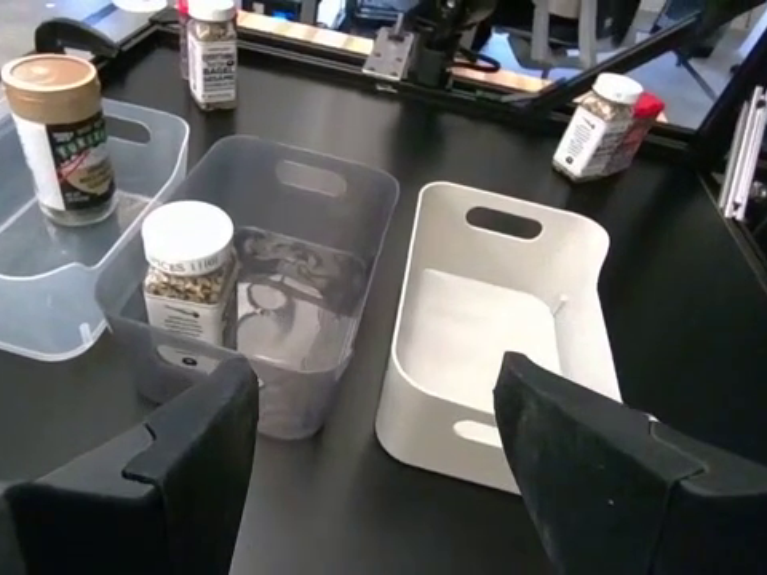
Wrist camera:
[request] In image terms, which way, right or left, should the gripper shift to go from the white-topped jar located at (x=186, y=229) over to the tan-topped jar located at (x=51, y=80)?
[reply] left
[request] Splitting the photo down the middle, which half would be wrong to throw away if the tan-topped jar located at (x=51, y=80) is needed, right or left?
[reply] left
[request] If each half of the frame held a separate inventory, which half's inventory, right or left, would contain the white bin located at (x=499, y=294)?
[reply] right
